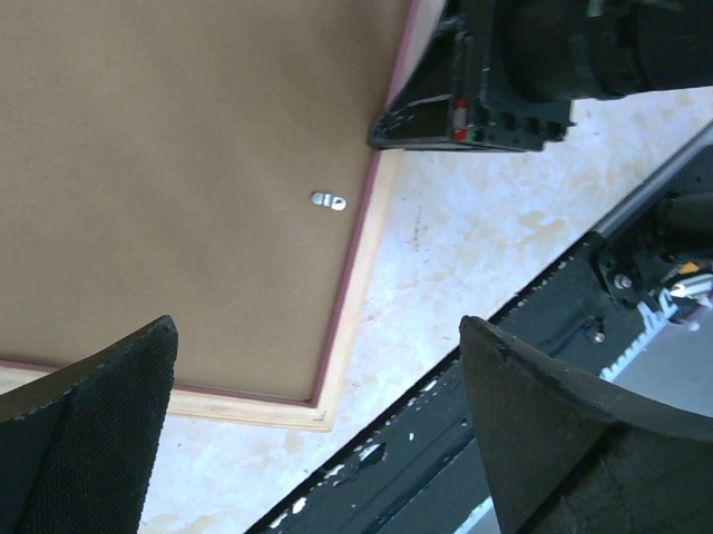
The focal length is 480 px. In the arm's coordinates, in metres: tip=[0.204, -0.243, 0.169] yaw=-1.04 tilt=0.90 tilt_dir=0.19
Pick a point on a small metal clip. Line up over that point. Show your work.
Small metal clip: at (322, 199)
Going straight down, the gripper lands at: (220, 288)
Gap right in the image ≈ 0.066 m
Gap up in the image ≈ 0.057 m
Image right, in the arm's axes = (cos(yaw), sin(yaw)) = (cos(-1.04), sin(-1.04)) = (0.506, -0.862)
Image up, in the arm's axes = (-sin(yaw), cos(yaw)) = (0.862, 0.506)
Move = gap right × image right + gap up × image up = 0.066 × (0.506, -0.862) + 0.057 × (0.862, 0.506) = (0.083, -0.028) m
New position = tip + move = (0.204, -0.243) + (0.083, -0.028) = (0.287, -0.271) m
Length of the move = √(0.083² + (-0.028)²) = 0.088 m
Lined up already (within 0.02 m)? 0.088 ≥ 0.02, so no
